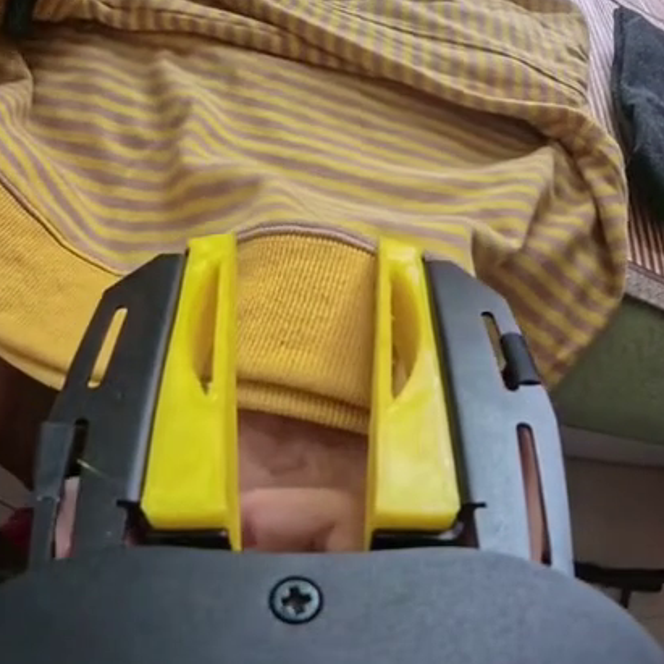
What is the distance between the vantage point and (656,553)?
861mm

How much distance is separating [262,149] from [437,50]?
213 mm

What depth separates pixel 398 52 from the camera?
37.1 centimetres

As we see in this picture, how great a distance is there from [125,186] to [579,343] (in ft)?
1.216

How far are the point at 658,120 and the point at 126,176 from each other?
1.735 ft

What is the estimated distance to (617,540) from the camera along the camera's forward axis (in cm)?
85.8

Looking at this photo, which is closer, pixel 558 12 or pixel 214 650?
pixel 214 650

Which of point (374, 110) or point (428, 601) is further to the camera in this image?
point (374, 110)

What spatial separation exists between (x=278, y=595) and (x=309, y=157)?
315mm

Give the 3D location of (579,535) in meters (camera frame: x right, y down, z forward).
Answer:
(0.521, 0.450, 0.849)

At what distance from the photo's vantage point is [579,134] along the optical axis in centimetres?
33.9

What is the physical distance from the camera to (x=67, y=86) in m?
0.312

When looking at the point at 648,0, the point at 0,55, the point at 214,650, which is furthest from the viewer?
the point at 648,0

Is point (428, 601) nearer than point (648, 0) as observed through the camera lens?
Yes

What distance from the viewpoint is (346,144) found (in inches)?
13.12

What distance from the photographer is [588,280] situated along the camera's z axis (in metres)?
0.332

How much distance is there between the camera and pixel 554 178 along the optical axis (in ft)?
1.114

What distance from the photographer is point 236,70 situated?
0.342 metres

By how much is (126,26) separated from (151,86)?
0.086m

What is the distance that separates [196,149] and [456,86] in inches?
9.26

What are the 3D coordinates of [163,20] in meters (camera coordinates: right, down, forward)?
(-0.157, -0.283, 0.335)

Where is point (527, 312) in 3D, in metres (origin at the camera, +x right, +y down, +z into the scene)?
(0.151, -0.012, 0.334)

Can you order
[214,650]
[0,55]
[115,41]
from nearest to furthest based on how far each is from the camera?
[214,650] → [0,55] → [115,41]
